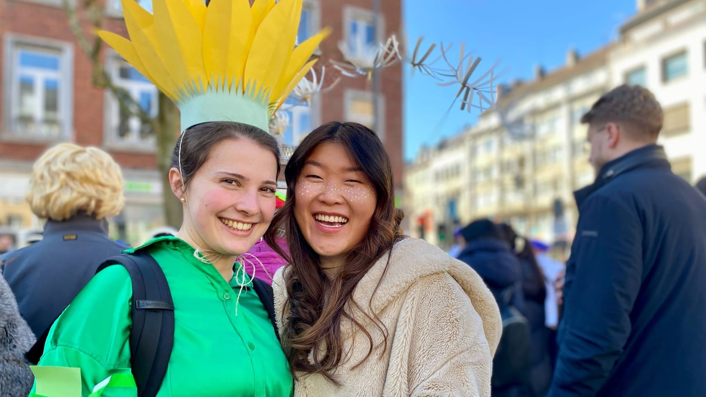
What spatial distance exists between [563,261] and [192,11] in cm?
825

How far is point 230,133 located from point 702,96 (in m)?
31.5

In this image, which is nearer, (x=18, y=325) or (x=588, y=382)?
(x=18, y=325)

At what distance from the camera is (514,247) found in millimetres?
5445

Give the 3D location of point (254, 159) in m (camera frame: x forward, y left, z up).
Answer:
(1.84, 0.32, 0.12)

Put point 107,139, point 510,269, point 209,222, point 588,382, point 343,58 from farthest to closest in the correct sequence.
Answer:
1. point 107,139
2. point 510,269
3. point 343,58
4. point 588,382
5. point 209,222

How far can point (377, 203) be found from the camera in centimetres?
203

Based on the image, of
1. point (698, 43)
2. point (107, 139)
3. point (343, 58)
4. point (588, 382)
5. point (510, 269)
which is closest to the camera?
point (588, 382)

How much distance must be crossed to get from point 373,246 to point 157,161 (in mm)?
6876

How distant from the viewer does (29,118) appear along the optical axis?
13.7m

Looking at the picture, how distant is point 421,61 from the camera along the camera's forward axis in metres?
2.36

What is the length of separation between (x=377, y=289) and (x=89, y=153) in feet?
5.23

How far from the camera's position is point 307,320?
1.91 meters

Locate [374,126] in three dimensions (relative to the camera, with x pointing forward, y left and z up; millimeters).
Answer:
(12242, -450, 1529)

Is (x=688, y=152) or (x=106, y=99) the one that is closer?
(x=106, y=99)

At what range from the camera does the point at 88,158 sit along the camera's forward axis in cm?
262

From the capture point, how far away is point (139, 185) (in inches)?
573

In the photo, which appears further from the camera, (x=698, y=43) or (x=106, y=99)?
(x=698, y=43)

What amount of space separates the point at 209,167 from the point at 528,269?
421 cm

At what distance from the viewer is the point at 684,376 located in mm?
2416

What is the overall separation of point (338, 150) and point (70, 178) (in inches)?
53.2

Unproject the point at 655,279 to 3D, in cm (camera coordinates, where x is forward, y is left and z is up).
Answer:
(253, -133, -36)

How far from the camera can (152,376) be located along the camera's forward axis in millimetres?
1560
